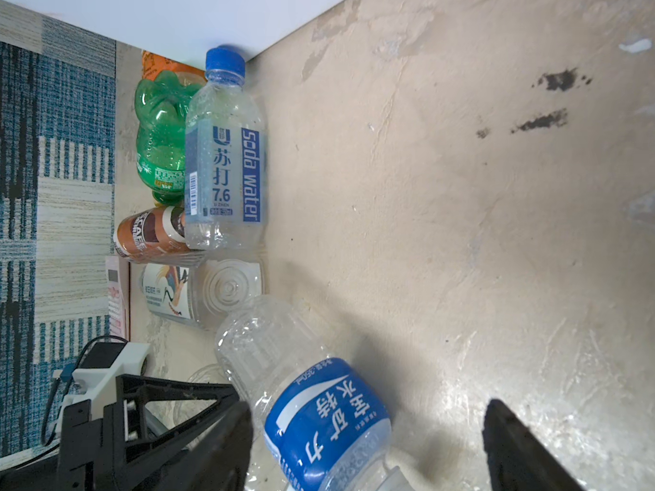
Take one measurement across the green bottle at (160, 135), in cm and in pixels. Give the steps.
Actual size ≈ 11.4 cm
Endpoints: (151, 189), (172, 72)
Apparent size = sqrt((172 - 151)^2 + (189 - 72)^2) = 119 px
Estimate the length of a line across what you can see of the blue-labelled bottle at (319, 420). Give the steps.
Actual size ≈ 6.3 cm
Endpoints: (270, 451), (371, 389)
Apparent size = sqrt((371 - 270)^2 + (451 - 389)^2) = 119 px
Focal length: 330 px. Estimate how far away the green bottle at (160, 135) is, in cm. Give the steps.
Distance = focal length * actual size / apparent size = 330 * 11.4 / 119 = 31.6 cm
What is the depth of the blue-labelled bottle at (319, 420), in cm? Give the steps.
Distance = focal length * actual size / apparent size = 330 * 6.3 / 119 = 17.5 cm
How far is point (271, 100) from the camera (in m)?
0.295
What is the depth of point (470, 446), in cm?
17.5
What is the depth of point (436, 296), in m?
0.189
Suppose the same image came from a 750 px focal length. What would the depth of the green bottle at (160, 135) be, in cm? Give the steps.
Distance = focal length * actual size / apparent size = 750 * 11.4 / 119 = 71.8 cm
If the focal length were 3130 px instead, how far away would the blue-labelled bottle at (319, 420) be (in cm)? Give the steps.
Distance = focal length * actual size / apparent size = 3130 * 6.3 / 119 = 165.7 cm
